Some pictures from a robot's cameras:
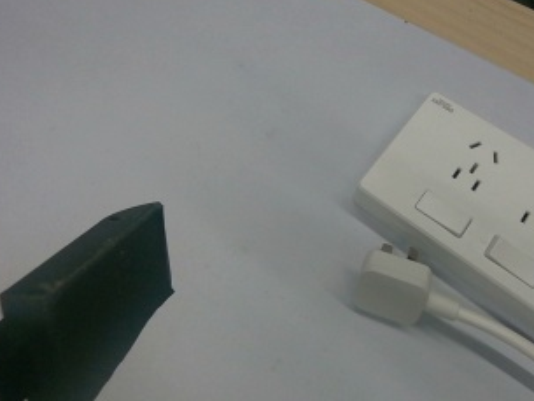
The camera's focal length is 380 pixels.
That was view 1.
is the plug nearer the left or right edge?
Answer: Right
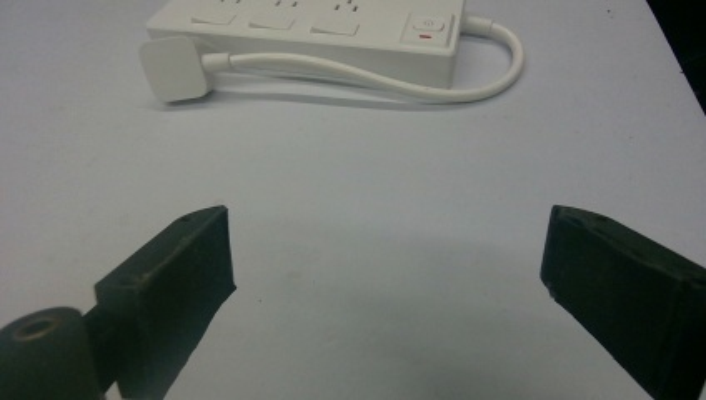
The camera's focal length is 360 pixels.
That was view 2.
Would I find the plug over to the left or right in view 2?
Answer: Left
